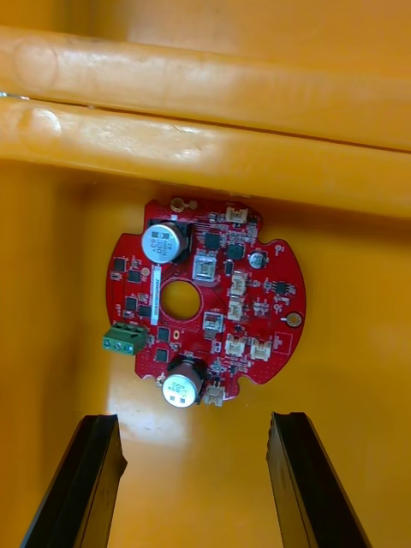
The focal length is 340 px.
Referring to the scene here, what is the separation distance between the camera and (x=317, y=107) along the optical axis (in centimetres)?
8.0

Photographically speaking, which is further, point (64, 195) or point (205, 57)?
point (64, 195)

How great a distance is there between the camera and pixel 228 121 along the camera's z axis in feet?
0.269

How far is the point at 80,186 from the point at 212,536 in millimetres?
202

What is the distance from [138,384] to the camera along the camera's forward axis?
0.563 feet

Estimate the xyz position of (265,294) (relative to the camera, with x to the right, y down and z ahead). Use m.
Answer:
(0.029, 0.012, 0.143)

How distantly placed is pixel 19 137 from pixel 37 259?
53 mm

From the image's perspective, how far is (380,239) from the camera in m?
0.147

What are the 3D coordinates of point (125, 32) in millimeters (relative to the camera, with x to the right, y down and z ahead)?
(-29, -95, 136)

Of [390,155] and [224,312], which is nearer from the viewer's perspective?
[390,155]

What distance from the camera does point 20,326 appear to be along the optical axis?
125 mm

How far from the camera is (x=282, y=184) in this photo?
0.084 meters

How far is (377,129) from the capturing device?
0.079m

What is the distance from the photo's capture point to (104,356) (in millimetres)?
170

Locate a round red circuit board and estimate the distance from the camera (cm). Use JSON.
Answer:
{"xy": [201, 300], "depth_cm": 15.0}

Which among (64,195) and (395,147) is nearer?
(395,147)

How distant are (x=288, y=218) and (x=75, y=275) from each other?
0.330ft

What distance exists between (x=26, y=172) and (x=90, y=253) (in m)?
0.056
